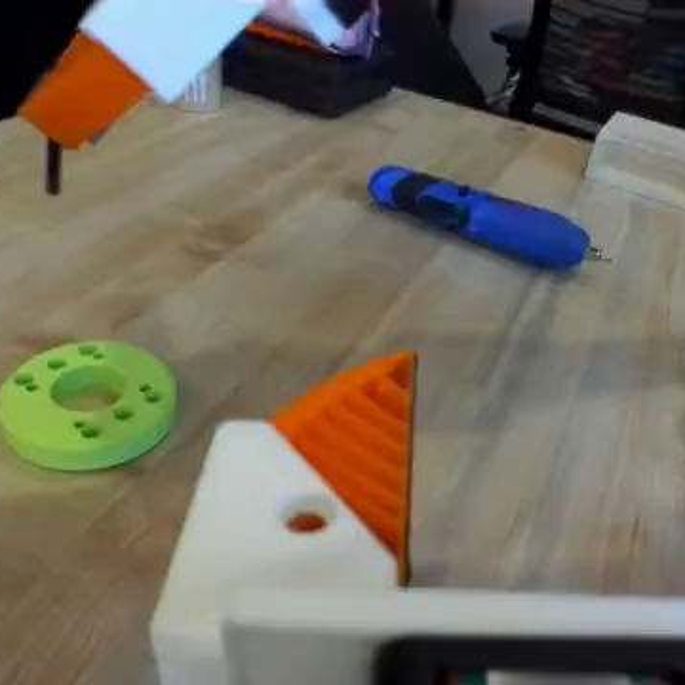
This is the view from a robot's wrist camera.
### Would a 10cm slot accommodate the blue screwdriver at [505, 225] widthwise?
Yes

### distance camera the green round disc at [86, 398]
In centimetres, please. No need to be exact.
The green round disc at [86, 398] sits about 39cm away.

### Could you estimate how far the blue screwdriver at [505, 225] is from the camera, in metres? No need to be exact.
Its depth is about 0.59m.

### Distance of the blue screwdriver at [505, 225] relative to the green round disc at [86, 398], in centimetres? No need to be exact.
36cm

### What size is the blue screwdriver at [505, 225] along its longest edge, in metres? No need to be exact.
Roughly 0.22m.

